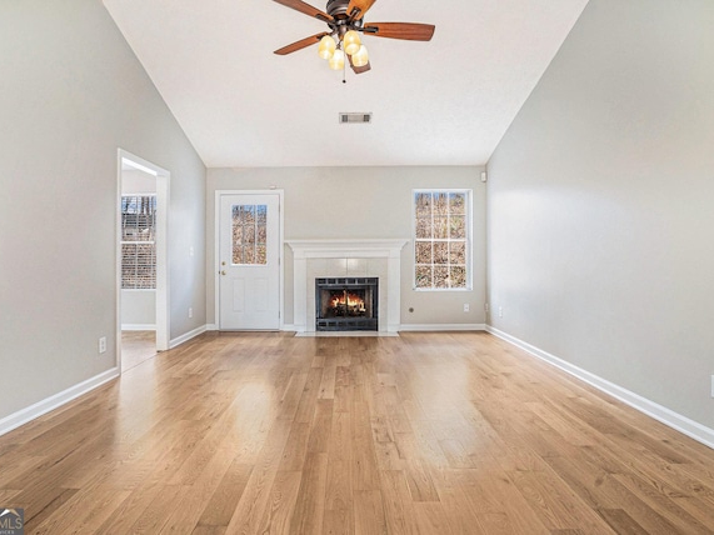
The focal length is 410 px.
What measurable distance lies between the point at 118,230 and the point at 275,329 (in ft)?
9.51

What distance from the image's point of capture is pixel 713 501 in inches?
69.8

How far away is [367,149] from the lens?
18.8 ft

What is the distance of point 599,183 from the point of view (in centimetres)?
340

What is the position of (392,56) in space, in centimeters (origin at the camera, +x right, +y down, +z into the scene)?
(35, -213, 415)

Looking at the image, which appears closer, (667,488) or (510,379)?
(667,488)

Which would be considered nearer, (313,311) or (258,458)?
(258,458)

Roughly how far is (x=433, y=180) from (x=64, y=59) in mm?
4649

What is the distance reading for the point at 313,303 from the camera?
604cm

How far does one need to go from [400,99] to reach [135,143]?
291cm

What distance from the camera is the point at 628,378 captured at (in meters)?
3.08

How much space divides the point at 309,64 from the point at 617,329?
3.73 metres

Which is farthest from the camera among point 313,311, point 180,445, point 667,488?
point 313,311

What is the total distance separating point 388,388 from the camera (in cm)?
335

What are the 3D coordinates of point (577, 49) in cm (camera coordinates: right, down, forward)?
(196, -195, 373)

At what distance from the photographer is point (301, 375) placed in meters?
3.71

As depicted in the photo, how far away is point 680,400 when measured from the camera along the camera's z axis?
2.60m

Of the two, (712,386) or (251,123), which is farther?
(251,123)

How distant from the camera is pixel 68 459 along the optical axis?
2.06 m

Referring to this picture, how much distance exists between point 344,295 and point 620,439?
420 cm

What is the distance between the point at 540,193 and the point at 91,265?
438cm

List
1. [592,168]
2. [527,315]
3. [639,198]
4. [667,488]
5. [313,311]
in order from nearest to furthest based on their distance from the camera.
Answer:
[667,488], [639,198], [592,168], [527,315], [313,311]

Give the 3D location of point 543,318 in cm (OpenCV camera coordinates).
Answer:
(197, 54, 441)
